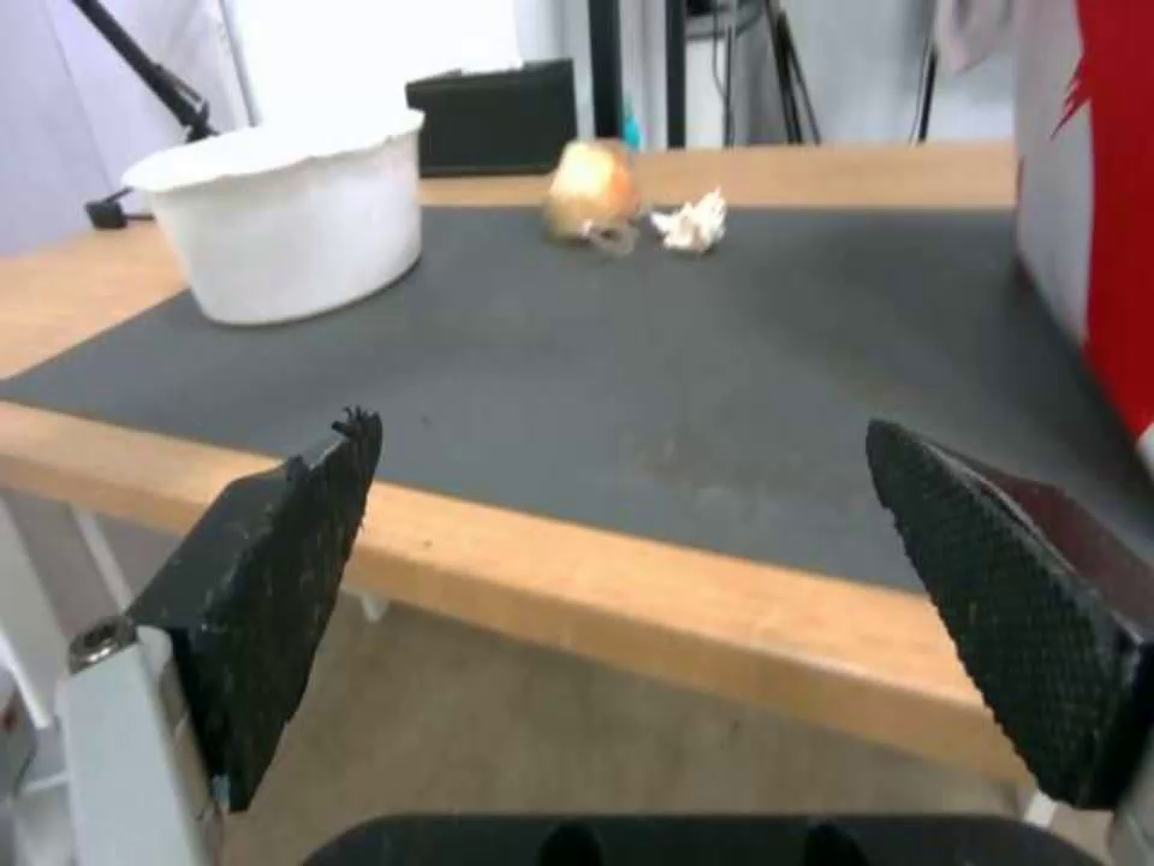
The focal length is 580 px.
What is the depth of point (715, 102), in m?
1.891
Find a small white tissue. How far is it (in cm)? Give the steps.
Position in the image: (691, 230)
Opposite edges: (663, 237), (725, 215)
Apparent size = sqrt((725 - 663)^2 + (237 - 215)^2) = 66 px
Actual size: about 5.1 cm
Depth = focal length * actual size / apparent size = 580 * 5.1 / 66 = 44.8 cm
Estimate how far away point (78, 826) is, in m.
0.055
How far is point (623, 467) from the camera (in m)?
0.283
